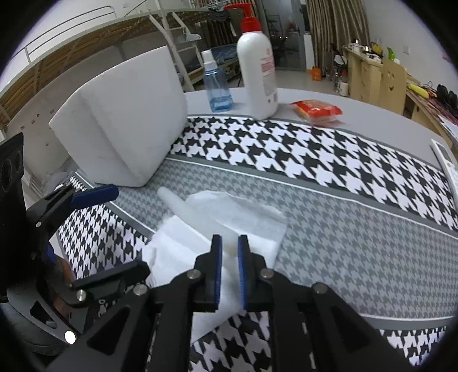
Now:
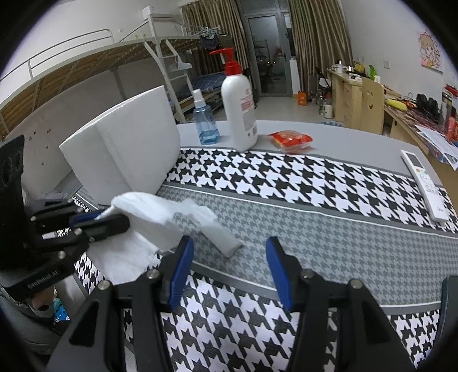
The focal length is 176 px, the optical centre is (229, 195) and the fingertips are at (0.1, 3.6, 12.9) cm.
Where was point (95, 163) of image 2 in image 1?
[85, 137]
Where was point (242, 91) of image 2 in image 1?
[262, 50]
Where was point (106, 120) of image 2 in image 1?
[93, 84]
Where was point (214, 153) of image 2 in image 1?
[228, 121]
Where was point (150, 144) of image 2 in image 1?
[151, 110]
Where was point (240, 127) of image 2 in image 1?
[258, 91]
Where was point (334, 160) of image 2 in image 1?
[367, 139]
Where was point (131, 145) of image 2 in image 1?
[126, 112]
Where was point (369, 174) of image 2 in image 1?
[403, 161]
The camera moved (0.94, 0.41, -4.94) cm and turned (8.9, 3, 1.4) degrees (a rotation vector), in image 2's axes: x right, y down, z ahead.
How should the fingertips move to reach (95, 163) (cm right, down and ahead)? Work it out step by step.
In image 1: (85, 137)
Lens distortion: too large to triangulate
Estimated depth ≈ 20.7 cm
Right of the camera ≈ -20.3 cm
Down from the camera ≈ -4.8 cm
From the fingertips = (right, down, depth) - fingertips = (-20.3, -4.8, 20.7) - (0.1, 3.6, 12.9) = (-20.4, -8.4, 7.8) cm
Between the fingers? no
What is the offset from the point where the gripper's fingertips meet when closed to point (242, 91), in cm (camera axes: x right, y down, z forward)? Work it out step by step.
In image 1: (262, 50)
Lens distortion: too large to triangulate
Estimated depth ≈ 25.8 cm
Right of the camera ≈ 2.2 cm
Down from the camera ≈ -17.5 cm
From the fingertips = (right, down, depth) - fingertips = (2.2, -17.5, 25.8) - (0.1, 3.6, 12.9) = (2.1, -21.1, 12.9) cm
Between the fingers? no
